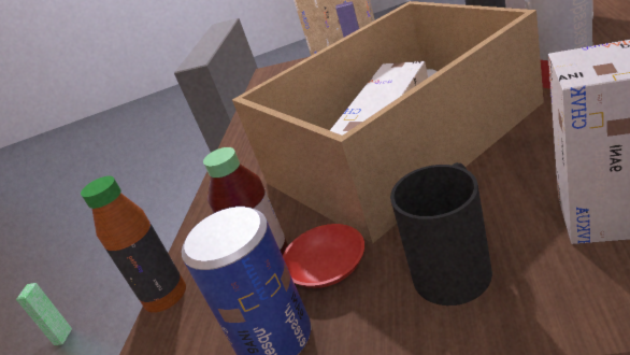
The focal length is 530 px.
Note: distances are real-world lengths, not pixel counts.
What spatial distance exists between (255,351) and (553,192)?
315mm

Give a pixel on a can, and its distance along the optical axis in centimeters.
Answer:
(247, 287), 39.1 centimeters

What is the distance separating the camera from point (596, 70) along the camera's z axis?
37.7 centimetres

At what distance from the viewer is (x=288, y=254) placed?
526 mm

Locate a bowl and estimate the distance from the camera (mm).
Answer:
(324, 255), 529 mm

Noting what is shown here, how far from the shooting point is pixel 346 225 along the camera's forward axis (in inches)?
20.94

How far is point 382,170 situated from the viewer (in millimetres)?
506

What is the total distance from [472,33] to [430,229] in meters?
0.37

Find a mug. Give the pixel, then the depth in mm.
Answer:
(443, 239), 398 mm

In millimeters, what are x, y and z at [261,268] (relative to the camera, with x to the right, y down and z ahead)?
(-38, 65, 392)

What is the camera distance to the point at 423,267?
424mm

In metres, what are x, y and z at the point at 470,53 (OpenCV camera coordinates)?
(0.161, -0.128, 0.537)

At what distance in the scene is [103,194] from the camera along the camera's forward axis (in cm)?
47.6

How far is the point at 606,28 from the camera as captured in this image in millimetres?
756

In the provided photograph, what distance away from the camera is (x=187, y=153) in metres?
2.85
